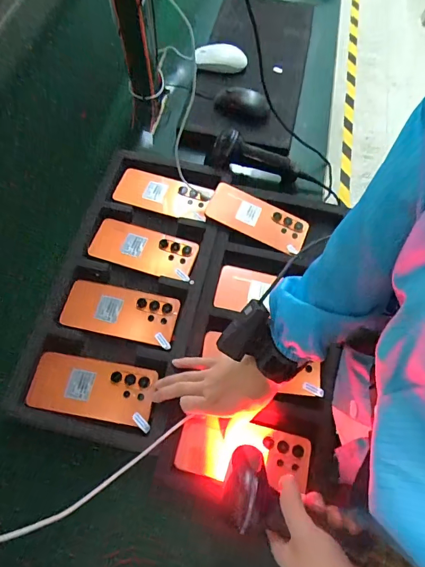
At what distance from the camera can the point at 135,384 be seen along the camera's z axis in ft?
1.816

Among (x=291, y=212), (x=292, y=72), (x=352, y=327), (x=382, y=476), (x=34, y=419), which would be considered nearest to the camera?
(x=382, y=476)

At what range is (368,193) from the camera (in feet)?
1.135

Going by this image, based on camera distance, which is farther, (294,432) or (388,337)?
(294,432)

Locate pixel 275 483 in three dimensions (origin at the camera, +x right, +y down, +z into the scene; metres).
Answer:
(0.079, 0.250, 0.499)

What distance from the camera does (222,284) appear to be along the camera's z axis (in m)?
0.626

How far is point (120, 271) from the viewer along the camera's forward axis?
24.95 inches

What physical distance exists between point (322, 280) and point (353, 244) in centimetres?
4.5

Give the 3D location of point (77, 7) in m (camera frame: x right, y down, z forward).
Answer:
(-0.219, -0.449, 0.648)

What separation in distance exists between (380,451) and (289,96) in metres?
0.762

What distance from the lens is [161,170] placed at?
71.6cm

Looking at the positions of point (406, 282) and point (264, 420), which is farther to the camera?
point (264, 420)

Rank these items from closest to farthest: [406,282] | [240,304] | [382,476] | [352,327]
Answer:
1. [382,476]
2. [406,282]
3. [352,327]
4. [240,304]

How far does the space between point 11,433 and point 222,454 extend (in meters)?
0.273

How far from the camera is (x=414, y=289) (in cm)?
30.9

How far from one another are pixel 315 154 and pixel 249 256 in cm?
26.2

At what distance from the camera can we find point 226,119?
757mm

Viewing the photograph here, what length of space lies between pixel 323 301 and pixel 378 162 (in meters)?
1.482

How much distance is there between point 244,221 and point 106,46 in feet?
1.258

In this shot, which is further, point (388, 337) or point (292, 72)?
point (292, 72)

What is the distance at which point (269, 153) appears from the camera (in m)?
0.702

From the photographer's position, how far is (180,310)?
1.982 ft

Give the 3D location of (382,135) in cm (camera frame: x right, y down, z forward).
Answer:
(72.0, -62.8, 169.0)
